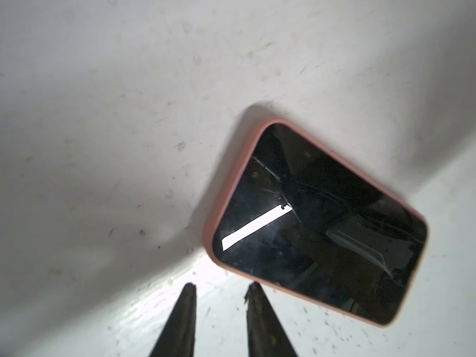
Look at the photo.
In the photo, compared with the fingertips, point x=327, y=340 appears lower.
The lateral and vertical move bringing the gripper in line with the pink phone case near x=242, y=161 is 11 mm to the right and 36 mm up.
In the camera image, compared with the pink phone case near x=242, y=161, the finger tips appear lower.
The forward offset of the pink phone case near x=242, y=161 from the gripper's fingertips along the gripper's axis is 38 mm.
